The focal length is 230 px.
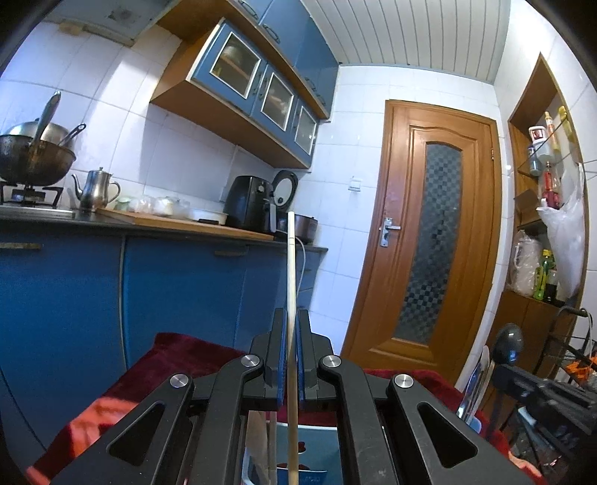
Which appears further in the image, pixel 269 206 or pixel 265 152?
pixel 265 152

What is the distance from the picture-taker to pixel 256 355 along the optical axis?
8.3 centimetres

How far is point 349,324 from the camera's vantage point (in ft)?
4.65

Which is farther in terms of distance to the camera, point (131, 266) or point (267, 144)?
point (267, 144)

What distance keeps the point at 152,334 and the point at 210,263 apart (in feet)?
0.91

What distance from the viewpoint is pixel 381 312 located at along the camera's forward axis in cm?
132.3

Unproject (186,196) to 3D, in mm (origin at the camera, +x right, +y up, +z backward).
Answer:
(-546, 300, -1066)

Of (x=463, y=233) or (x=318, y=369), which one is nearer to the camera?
(x=318, y=369)

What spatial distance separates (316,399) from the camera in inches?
2.59

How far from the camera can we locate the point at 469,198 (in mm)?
1087

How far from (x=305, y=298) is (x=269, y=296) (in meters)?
0.45

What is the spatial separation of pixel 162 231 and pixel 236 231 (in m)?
0.28

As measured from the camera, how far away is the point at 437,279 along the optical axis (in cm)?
118.7

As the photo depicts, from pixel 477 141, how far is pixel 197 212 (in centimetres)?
173.1

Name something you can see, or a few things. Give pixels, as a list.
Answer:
- chopstick [291, 269]

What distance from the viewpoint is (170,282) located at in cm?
54.5

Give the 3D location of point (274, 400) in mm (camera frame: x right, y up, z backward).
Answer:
(-6, -49, -66)

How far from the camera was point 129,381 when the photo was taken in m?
0.22
